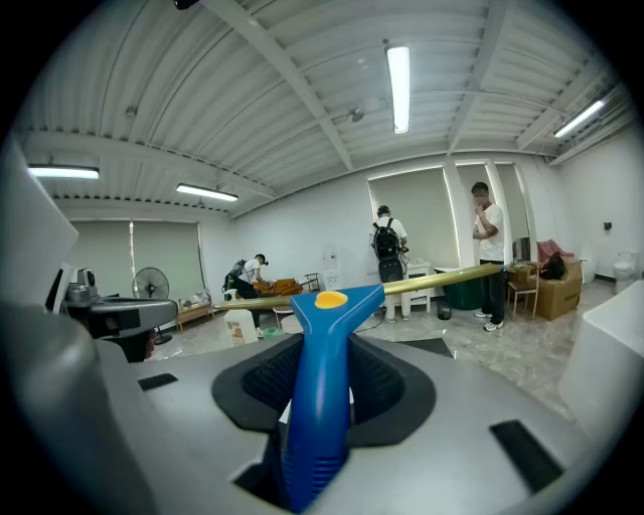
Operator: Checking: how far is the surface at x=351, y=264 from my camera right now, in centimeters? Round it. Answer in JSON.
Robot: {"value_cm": 339}
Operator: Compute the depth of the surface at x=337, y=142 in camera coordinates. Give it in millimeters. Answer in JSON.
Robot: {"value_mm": 2092}
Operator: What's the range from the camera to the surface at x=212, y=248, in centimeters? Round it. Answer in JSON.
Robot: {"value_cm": 409}
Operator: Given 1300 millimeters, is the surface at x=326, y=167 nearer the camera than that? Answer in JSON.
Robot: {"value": false}
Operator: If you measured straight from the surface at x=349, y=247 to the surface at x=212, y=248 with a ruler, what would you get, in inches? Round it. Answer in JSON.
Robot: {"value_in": 160}
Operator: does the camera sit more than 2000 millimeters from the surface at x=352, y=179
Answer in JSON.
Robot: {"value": true}
